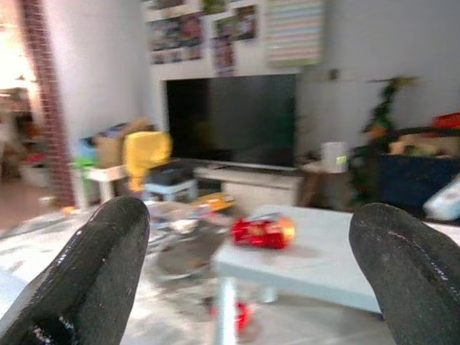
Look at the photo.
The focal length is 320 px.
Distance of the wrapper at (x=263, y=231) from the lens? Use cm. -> 99.7
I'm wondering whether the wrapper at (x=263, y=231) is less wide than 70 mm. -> No.
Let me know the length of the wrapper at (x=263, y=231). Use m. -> 0.199
